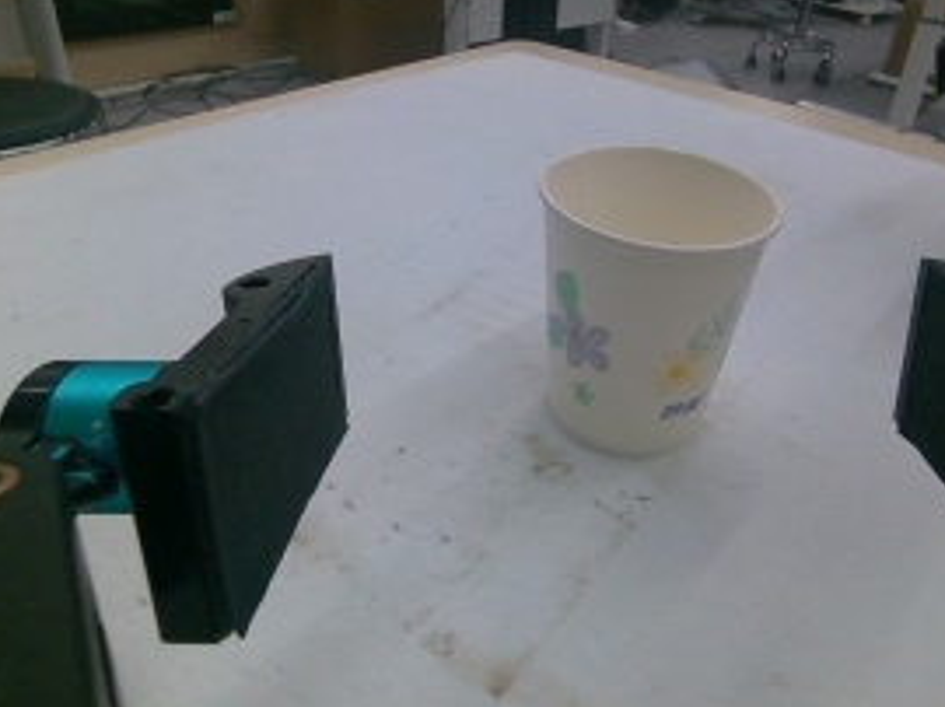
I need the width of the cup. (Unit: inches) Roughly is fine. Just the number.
2
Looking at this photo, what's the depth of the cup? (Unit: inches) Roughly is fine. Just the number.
10
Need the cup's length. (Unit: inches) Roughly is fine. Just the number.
4
